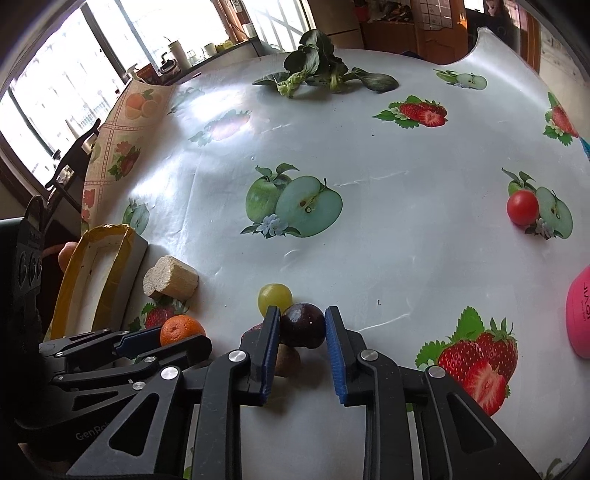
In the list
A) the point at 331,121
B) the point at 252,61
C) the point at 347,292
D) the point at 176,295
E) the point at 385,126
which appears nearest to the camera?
the point at 347,292

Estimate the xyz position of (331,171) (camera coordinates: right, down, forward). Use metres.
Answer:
(0.028, -0.076, 0.198)

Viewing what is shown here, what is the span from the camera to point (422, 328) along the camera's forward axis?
0.393ft

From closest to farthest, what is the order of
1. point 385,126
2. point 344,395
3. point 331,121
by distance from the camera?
point 344,395 → point 385,126 → point 331,121

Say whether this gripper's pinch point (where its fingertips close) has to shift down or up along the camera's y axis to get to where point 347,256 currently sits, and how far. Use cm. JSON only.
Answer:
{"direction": "up", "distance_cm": 3.5}

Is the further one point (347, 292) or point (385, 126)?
point (385, 126)

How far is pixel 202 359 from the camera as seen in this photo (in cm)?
13.3

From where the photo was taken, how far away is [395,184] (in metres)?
0.17

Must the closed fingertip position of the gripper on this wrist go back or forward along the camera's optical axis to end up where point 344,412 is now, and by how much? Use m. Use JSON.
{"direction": "back", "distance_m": 0.020}

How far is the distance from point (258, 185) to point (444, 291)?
0.608ft

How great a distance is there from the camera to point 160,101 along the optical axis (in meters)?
0.34

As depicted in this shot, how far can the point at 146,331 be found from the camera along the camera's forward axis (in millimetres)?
135

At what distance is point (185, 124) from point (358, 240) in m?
0.34

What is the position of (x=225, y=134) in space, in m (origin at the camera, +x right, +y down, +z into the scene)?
(-0.099, -0.159, 0.260)

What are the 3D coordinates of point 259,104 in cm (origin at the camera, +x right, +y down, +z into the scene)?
(-5.9, -21.4, 27.1)

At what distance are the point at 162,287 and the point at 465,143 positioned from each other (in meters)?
0.32

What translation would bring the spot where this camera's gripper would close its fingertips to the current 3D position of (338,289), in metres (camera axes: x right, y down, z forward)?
(0.025, -0.013, 0.023)

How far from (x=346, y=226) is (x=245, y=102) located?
262 millimetres

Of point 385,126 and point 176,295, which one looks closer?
point 176,295

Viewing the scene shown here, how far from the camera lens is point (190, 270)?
192 millimetres

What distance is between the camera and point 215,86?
12.62 inches

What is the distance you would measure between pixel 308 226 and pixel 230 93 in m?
0.30

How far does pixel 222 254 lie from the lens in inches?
7.73

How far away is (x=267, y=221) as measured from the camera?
19.5 cm

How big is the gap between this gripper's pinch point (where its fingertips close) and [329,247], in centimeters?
6.2

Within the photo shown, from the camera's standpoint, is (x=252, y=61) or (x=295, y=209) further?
(x=252, y=61)

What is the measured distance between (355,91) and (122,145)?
1.507ft
